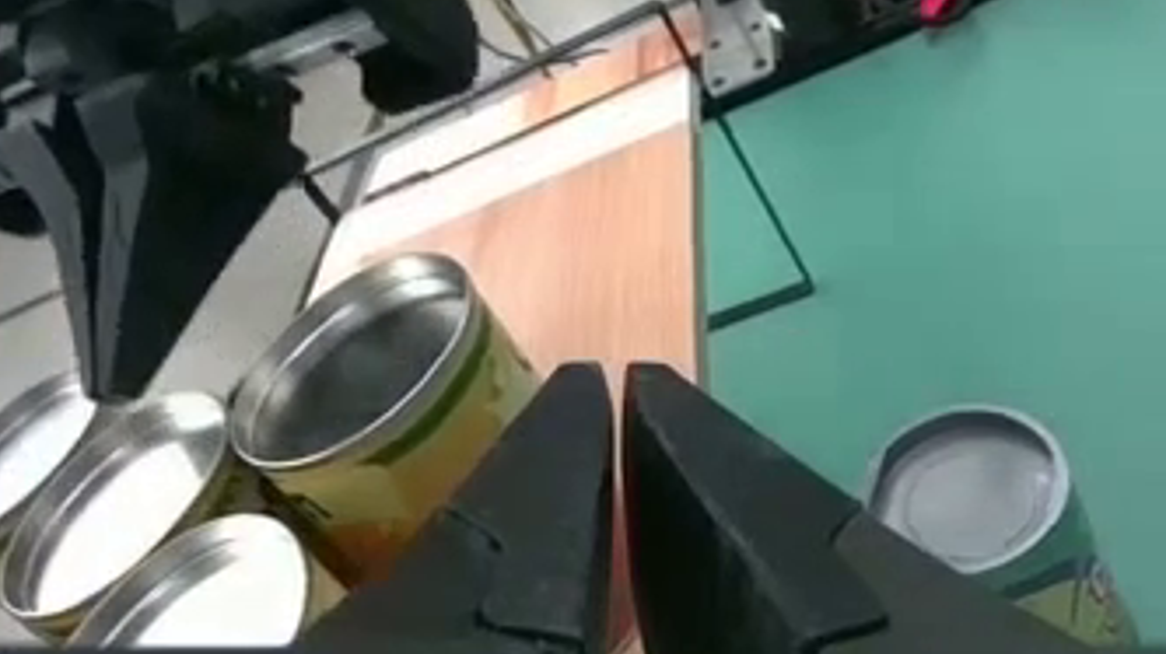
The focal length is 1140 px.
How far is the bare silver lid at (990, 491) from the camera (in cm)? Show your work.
True span ~ 5.6 cm
Edges: (900, 432), (1046, 529)
Span in pixels = sqrt((1046 - 900)**2 + (529 - 432)**2) = 175 px
Distance = focal length * true span / span in pixels = 1140 * 5.6 / 175 = 36.5 cm
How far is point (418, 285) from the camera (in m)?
0.279
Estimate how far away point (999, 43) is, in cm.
65.2
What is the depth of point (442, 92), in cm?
29.1
